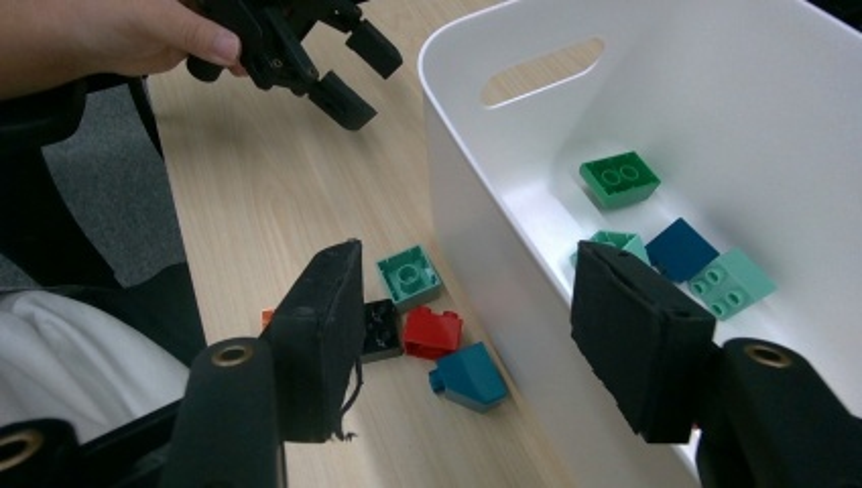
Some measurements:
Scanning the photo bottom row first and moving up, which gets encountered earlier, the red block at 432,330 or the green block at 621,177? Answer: the red block
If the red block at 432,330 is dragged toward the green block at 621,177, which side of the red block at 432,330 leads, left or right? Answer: right
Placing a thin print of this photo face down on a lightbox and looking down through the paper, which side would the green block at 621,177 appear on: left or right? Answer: left
